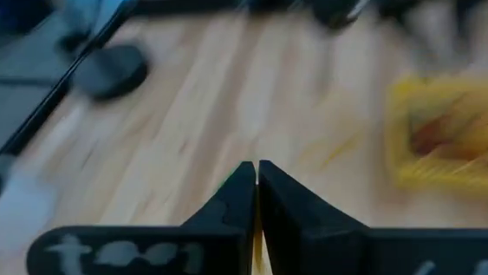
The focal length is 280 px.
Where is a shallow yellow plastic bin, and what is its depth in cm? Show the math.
Pixel: (445, 126)
Edges: (446, 77), (446, 186)
Apparent size = 186 − 77 = 109 px
True size ≈ 11.3 cm
Depth = focal length × true size ÷ apparent size = 280 × 11.3 ÷ 109 = 29.0 cm
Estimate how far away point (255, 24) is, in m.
0.533
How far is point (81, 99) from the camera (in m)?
0.527
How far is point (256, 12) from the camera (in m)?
0.557
